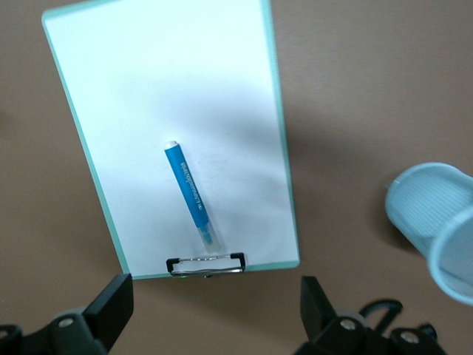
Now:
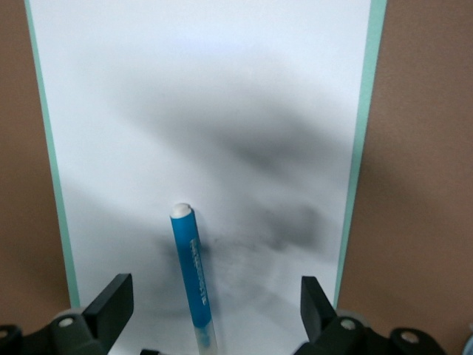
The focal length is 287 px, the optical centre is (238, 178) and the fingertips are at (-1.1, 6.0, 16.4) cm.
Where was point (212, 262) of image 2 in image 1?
[200, 180]
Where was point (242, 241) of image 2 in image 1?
[216, 159]
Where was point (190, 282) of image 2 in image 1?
[187, 196]
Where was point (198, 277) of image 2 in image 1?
[192, 190]
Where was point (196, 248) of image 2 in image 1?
[186, 169]
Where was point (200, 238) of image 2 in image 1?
[187, 163]
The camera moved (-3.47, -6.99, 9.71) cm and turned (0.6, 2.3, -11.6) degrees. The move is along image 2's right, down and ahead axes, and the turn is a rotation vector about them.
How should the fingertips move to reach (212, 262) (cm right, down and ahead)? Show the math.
Same point in image 1: (200, 180)
Lens distortion: small
With the camera's turn undone = (200, 180) rotated by (-0.6, -2.3, 11.6) degrees = (188, 174)
Disparity in y = 174 − 262 = -88 px
Pixels from centre = 174 − 178 = -4 px
Depth = (focal length × move down − pixels from centre × move ahead) ÷ disparity = (287 × (-6.99) − (-4) × 9.71) ÷ (-88) = (-2006.13 − (-38.84)) ÷ (-88) = -1967.29 ÷ (-88) = 22.4 cm
Right of the camera = (x − centre x) × depth ÷ focal length = (212 − 238) × 22.4 ÷ 287 = -2.0 cm
Down from the camera = (y − centre y) × depth ÷ focal length = (262 − 178) × 22.4 ÷ 287 = 6.6 cm
From the fingertips = (right, down, depth) − fingertips = (-2.0, 6.6, 22.4) − (-1.1, 6.0, 16.4) = (-0.9, 0.6, 6.0) cm
Would the fingertips close on that exact spot? no
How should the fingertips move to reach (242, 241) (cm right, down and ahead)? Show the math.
Same point in image 1: (216, 159)
Lens distortion: small
With the camera's turn undone = (216, 159) rotated by (-0.6, -2.3, 11.6) degrees = (208, 157)
Disparity in y = 157 − 241 = -84 px
Pixels from centre = 157 − 178 = -21 px
Depth = (focal length × move down − pixels from centre × move ahead) ÷ disparity = (287 × (-6.99) − (-21) × 9.71) ÷ (-84) = (-2006.13 − (-203.91)) ÷ (-84) = -1802.22 ÷ (-84) = 21.5 cm
Right of the camera = (x − centre x) × depth ÷ focal length = (242 − 238) × 21.5 ÷ 287 = 0.3 cm
Down from the camera = (y − centre y) × depth ÷ focal length = (241 − 178) × 21.5 ÷ 287 = 4.7 cm
From the fingertips = (right, down, depth) − fingertips = (0.3, 4.7, 21.5) − (-1.1, 6.0, 16.4) = (1.4, -1.3, 5.1) cm
Would the fingertips close on that exact spot? no
